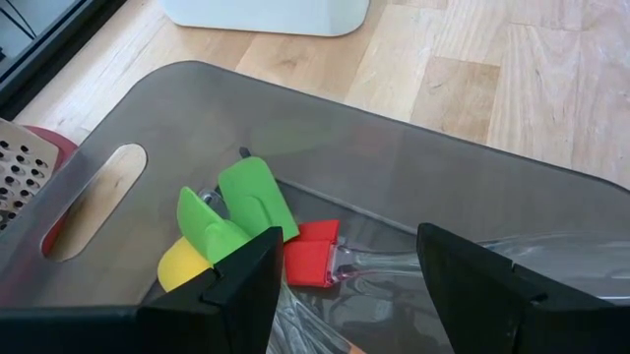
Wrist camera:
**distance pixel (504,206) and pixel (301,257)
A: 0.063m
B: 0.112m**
B: 0.112m

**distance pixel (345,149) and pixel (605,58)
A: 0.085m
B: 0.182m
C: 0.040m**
B: 0.182m

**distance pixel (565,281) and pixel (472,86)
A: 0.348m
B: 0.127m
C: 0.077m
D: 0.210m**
B: 0.127m

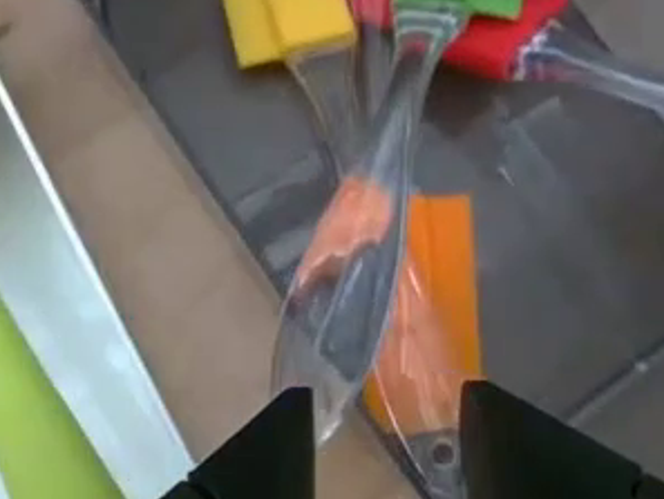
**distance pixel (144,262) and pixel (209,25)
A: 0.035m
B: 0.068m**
B: 0.068m

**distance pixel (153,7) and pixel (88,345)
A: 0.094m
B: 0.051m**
A: 0.094m

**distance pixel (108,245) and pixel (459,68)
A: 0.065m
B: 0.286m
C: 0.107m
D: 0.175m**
C: 0.107m

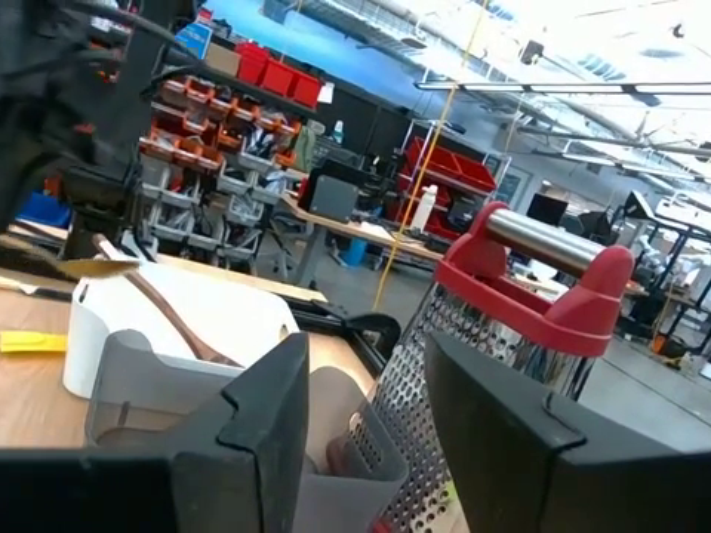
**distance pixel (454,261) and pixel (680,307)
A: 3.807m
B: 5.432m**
B: 5.432m

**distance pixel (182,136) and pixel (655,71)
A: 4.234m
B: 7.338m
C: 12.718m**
A: 4.234m

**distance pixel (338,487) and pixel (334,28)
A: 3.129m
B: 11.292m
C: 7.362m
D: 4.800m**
D: 4.800m

